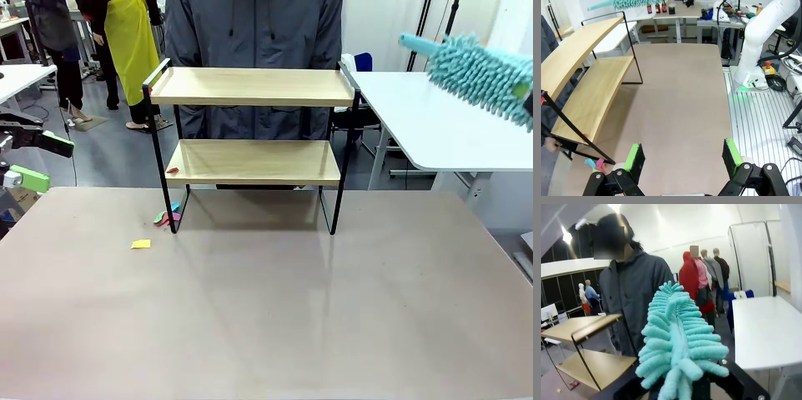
Operator: Which of the shelf near (586, 53) and point (785, 145) is at the front, depth-wise?
Robot: The shelf near (586, 53).
Operator: Which of point (583, 59) and point (685, 69) is at the front, depth-wise?
Robot: Point (583, 59).
Operator: Which of point (785, 135) and point (556, 54) is at the front, depth-wise?
Robot: Point (556, 54).
Operator: At what distance from the camera does point (624, 114) appear? In centimeters, please.
Robot: 59.6 cm.
Operator: Let me check the distance from point (789, 179) to the shelf near (586, 53). In centimeters, please.
Robot: 88.5 cm.
Operator: Can you measure point (785, 145) to point (685, 69)? In centimeters, please.
Robot: 65.4 cm.
Operator: Compute the norm of the vector from point (785, 135) to point (624, 114). In centimeters, please.
Robot: 79.7 cm.
